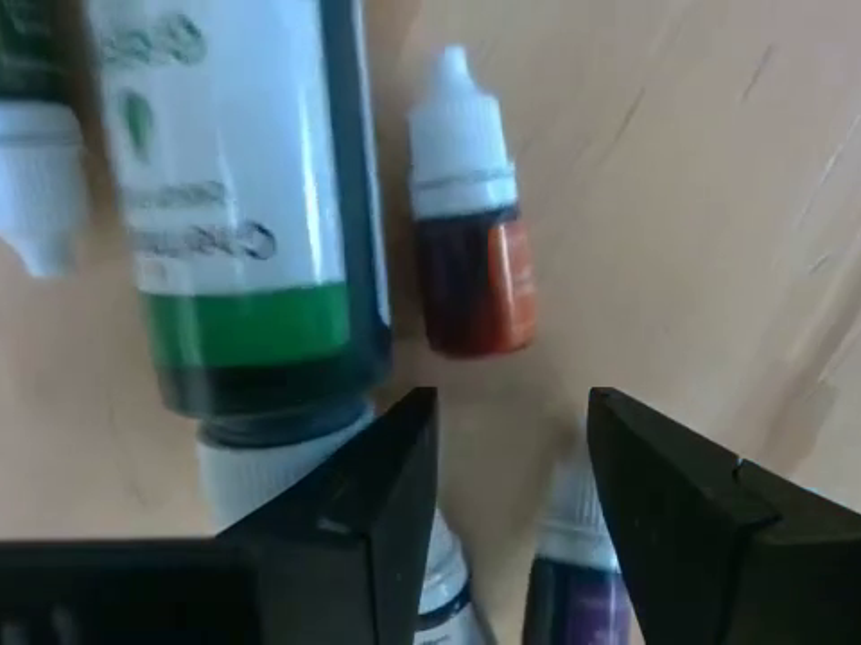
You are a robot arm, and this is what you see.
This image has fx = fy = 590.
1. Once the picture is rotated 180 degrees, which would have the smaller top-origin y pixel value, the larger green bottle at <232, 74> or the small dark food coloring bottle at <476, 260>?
the small dark food coloring bottle
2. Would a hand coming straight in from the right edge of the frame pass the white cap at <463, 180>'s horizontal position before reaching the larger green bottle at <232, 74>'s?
yes
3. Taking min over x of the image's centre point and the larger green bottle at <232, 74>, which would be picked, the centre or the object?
the object
